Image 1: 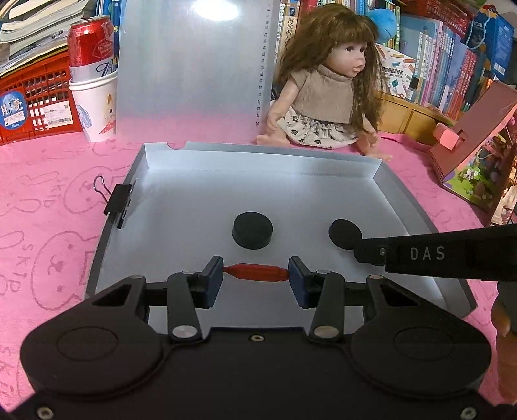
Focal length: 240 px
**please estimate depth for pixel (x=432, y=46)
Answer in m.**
0.333 m

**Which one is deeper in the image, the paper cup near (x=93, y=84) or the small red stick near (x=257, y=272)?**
the paper cup

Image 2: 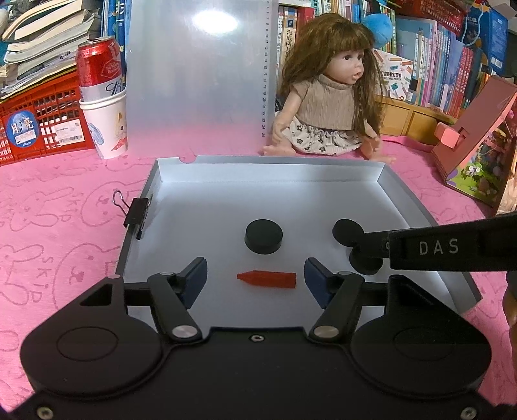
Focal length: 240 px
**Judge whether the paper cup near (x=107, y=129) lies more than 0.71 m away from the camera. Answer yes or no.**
no

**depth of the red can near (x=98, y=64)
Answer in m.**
0.219 m

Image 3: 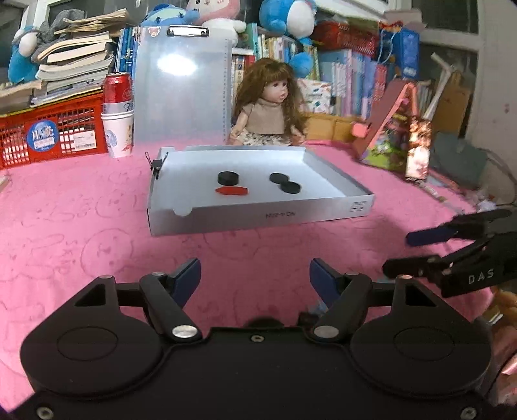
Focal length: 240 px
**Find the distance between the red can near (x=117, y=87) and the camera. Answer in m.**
0.376 m

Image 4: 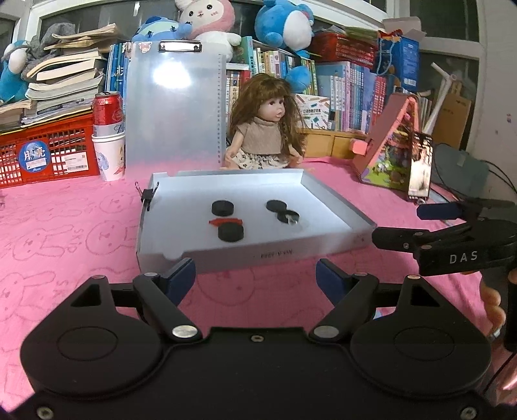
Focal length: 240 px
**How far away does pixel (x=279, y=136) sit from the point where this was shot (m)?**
0.538 m

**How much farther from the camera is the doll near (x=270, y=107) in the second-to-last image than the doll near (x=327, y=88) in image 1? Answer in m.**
0.220 m

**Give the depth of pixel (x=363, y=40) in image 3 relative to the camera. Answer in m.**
0.620 m

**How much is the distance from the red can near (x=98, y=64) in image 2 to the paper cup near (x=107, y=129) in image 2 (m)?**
0.096 m

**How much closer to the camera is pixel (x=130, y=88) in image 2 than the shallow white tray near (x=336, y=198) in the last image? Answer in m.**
0.105 m

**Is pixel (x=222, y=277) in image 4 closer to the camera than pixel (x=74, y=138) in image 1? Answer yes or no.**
yes

